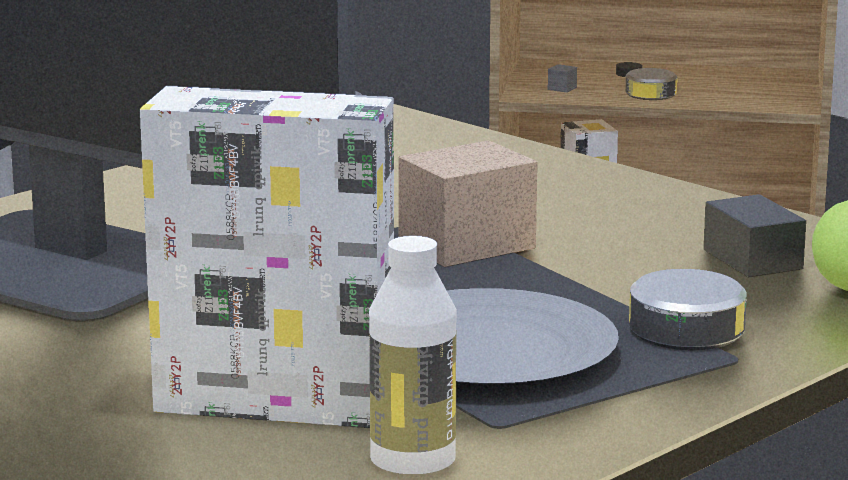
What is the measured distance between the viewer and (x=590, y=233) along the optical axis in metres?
1.806

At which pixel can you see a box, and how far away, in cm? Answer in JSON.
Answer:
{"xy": [754, 235], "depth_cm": 169.2}

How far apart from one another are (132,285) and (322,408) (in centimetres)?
29.0

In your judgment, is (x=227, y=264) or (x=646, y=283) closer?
(x=227, y=264)

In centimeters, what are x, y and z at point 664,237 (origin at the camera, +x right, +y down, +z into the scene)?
(20.1, -0.2, 179.6)

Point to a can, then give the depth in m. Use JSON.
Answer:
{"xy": [687, 309], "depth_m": 1.539}

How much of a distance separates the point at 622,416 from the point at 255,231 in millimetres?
277

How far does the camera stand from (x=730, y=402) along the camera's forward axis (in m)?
1.466

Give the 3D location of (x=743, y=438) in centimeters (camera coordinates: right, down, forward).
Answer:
(21.6, 13.4, 145.5)

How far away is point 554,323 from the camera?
1.578 meters

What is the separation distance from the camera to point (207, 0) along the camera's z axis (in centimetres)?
155.7

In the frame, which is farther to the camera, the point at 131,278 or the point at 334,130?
the point at 131,278

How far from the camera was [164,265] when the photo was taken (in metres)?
1.414

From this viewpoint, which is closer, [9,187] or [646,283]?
[646,283]

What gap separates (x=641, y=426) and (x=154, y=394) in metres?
0.327

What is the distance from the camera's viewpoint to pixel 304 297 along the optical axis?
4.604 ft

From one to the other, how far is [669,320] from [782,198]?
7.581 ft

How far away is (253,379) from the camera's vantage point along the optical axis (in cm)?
142.9

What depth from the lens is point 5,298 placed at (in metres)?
1.643
